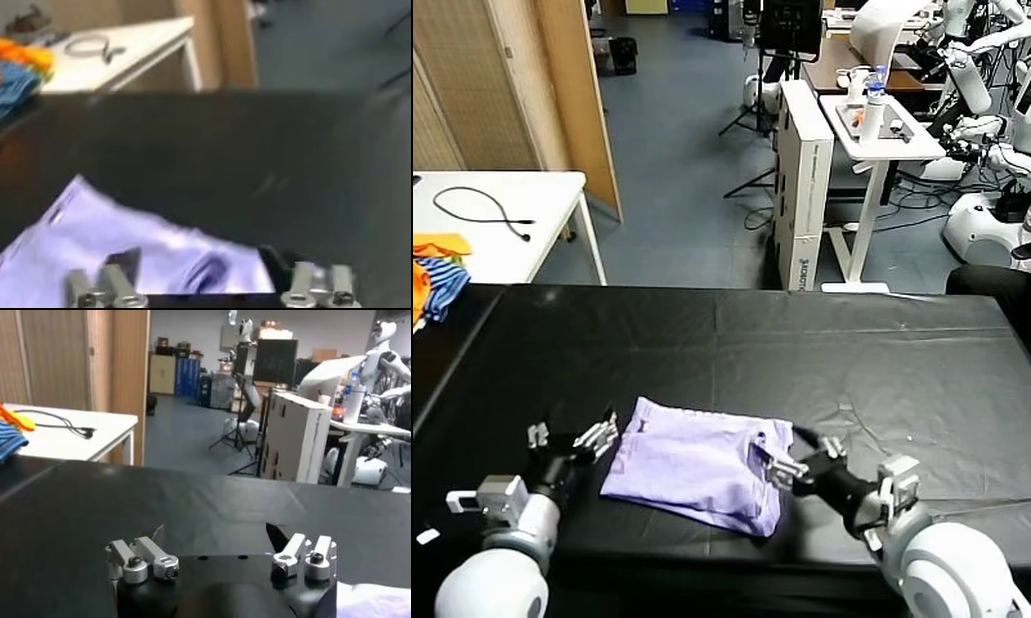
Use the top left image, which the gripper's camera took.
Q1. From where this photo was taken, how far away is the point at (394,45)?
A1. Approximately 281.8 centimeters

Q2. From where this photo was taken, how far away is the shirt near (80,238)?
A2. Approximately 39.2 centimeters

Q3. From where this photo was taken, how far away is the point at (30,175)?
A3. Approximately 59.6 centimeters

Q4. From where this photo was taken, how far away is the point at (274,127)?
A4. Approximately 55.0 centimeters

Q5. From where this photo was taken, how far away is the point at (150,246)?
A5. Approximately 36.4 centimeters

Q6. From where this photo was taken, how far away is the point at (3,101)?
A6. Approximately 85.9 centimeters

